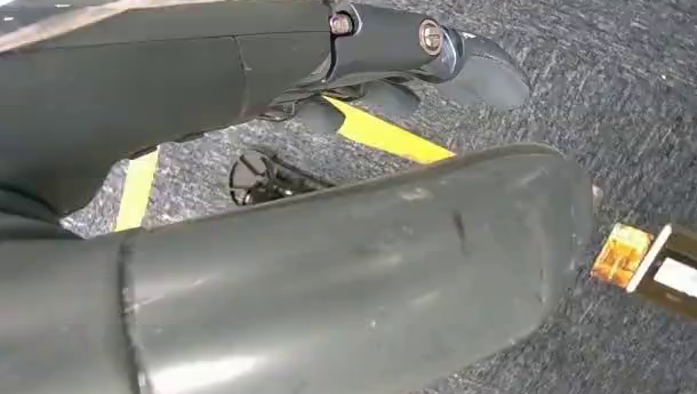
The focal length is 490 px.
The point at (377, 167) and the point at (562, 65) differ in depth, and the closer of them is the point at (562, 65).
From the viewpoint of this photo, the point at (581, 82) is 22.8 inches away.
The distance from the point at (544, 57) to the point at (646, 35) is 4.6 inches.
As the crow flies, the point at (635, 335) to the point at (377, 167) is 17.1 inches.
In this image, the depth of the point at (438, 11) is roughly 23.9 inches.
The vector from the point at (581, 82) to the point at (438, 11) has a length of 7.7 inches.
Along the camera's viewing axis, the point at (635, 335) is 25.2 inches out.
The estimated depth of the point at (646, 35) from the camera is 21.4 inches.
